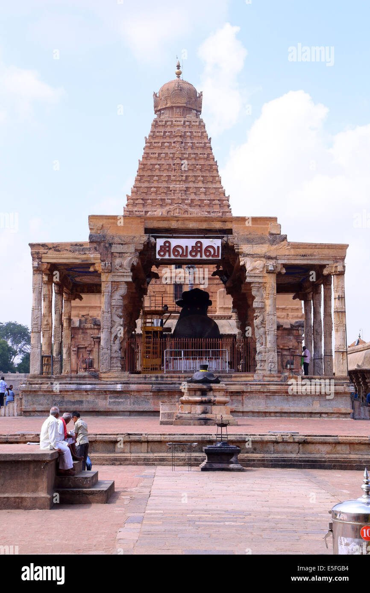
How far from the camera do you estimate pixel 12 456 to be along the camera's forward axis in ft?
27.3

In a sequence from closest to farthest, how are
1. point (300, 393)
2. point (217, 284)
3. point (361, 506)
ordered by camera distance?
point (361, 506) < point (300, 393) < point (217, 284)

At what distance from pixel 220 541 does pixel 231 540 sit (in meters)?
0.13

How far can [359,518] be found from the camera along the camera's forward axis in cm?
442

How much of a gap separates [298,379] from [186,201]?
29025 mm

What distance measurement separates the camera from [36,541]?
21.5 ft

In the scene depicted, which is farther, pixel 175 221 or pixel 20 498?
pixel 175 221

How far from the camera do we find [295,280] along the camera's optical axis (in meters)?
30.8

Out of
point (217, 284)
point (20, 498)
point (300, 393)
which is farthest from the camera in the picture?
point (217, 284)

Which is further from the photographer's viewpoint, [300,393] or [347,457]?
[300,393]

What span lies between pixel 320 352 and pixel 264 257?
6.35 meters

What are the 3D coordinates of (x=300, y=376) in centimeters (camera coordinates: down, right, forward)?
(289, 417, 2319)

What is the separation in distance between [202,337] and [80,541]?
74.9 ft

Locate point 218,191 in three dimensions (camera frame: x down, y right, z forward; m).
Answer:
(-8.29, 2.68, 50.97)

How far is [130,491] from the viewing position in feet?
31.8

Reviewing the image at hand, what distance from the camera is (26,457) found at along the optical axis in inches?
328

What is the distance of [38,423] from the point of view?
61.5ft

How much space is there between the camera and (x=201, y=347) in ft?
89.5

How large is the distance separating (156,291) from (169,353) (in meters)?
17.4

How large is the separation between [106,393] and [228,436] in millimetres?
10455

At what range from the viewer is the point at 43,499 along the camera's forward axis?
8.34 metres

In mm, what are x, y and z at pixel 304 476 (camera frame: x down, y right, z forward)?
(3212, 2137, 11508)

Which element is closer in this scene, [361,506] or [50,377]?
[361,506]
